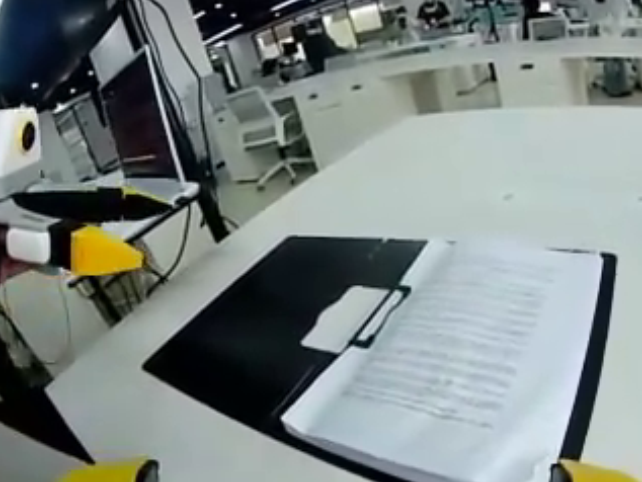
From the camera's point of view, which is nearer: pixel (244, 434) or the folder located at (260, 325)?

pixel (244, 434)

Which sits in front relative to the camera, pixel (272, 339) or pixel (321, 114)?

pixel (272, 339)

Is pixel (480, 227) more distant from the camera than 30cm? (yes/no)

yes

How much distance separates the camera from pixel (219, 104) (centimetres)?

363.6

Identify the one closer to the camera: pixel (495, 458) or pixel (154, 458).

pixel (495, 458)

